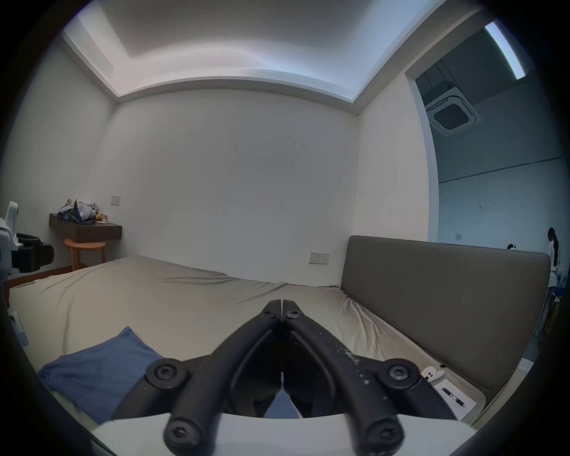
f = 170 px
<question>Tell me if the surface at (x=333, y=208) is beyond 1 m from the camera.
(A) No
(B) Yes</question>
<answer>(B) Yes</answer>
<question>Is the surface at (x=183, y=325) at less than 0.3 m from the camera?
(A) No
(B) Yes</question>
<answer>(A) No</answer>
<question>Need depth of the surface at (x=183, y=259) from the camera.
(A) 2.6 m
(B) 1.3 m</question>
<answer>(B) 1.3 m</answer>
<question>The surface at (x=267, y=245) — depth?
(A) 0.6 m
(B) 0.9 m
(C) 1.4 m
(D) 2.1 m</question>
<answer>(C) 1.4 m</answer>
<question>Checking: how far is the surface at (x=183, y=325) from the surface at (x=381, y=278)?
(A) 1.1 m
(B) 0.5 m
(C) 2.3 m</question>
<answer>(A) 1.1 m</answer>
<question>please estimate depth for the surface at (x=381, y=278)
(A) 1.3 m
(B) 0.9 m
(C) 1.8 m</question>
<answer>(B) 0.9 m</answer>
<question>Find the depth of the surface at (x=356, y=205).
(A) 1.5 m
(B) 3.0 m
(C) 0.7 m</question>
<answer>(A) 1.5 m</answer>
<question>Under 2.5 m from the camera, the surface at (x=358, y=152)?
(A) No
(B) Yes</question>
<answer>(B) Yes</answer>
